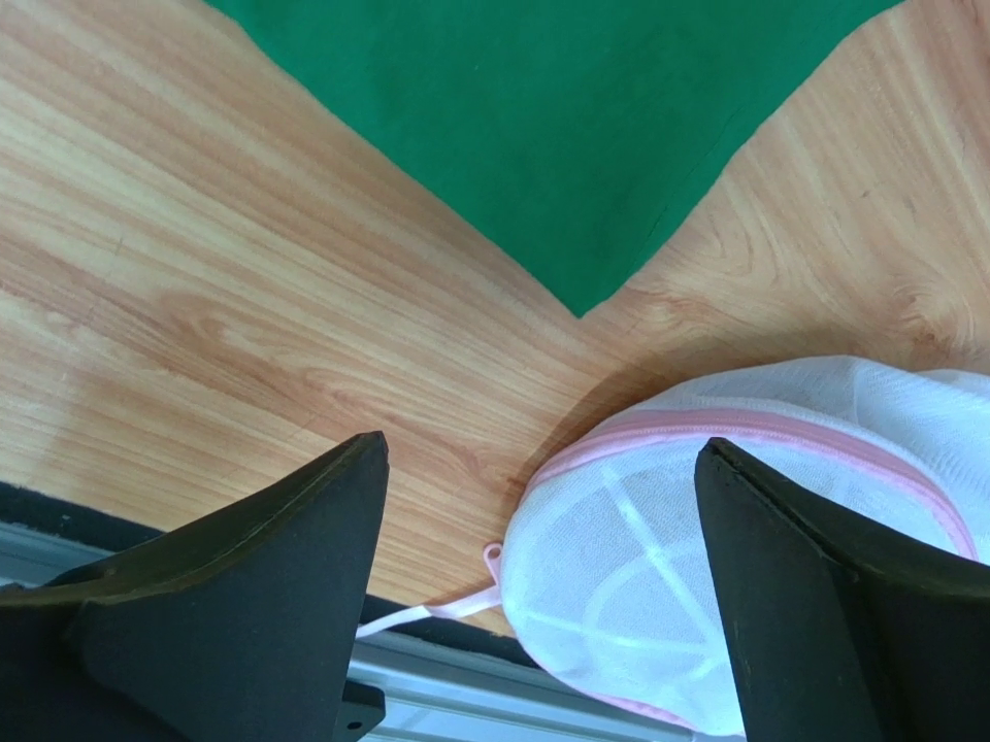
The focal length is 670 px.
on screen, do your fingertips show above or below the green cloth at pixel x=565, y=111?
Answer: Below.
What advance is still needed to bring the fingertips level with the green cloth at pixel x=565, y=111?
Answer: Approximately 0.061 metres.
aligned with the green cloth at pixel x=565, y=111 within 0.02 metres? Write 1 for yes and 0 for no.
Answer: 0
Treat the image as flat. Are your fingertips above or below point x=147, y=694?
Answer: Above.
